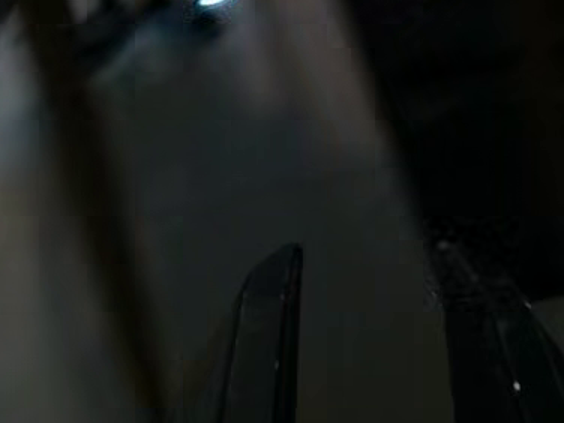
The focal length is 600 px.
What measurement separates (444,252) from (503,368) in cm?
3.2

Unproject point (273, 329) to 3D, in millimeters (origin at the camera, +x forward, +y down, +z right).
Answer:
(82, 16, -1)

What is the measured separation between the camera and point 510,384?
0.240 feet

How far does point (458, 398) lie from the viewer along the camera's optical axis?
9.3 cm

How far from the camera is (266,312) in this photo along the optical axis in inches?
3.35

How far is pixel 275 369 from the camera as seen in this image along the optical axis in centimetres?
7.7

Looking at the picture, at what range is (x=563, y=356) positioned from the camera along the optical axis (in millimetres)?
76

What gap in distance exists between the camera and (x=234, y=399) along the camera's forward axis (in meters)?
0.07

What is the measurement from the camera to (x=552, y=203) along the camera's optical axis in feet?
2.64

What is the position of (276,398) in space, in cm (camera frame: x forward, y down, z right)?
(7.4, 2.3, 0.0)

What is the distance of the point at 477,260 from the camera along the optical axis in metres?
0.10

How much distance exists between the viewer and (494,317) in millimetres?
82

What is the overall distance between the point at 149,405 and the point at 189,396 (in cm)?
72.7

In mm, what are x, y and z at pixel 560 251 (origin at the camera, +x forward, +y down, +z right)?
(893, 61, 424)
